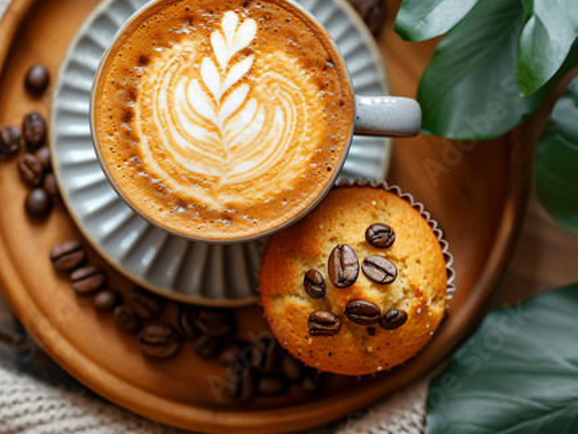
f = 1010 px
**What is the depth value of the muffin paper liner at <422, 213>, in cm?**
43.0

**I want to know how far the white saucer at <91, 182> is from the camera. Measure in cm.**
43.9

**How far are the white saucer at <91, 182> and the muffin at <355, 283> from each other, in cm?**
12.4

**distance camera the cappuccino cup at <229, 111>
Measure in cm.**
38.6

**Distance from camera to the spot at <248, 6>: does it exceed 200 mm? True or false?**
true

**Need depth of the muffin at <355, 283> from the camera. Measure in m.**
0.395

